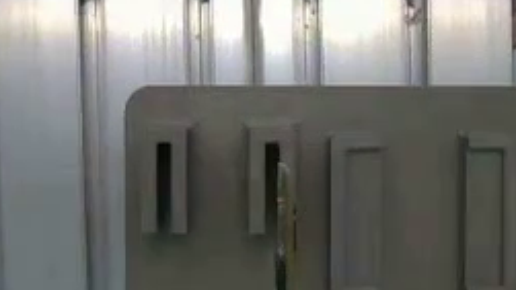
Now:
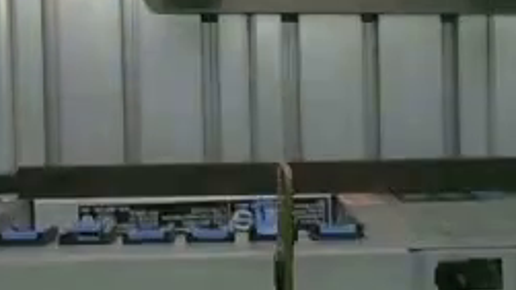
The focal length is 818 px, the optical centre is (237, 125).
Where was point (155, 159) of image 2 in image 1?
out of view
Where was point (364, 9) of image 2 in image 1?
out of view
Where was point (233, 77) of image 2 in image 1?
out of view
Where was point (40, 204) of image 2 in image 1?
out of view
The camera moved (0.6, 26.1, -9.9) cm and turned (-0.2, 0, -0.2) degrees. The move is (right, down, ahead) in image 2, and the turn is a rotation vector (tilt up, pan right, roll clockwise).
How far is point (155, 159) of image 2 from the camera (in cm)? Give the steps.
In image 1: out of view, so can't triangulate
Estimated depth: about 40.6 cm
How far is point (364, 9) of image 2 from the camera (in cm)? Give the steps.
In image 1: out of view, so can't triangulate
Estimated depth: about 40.0 cm
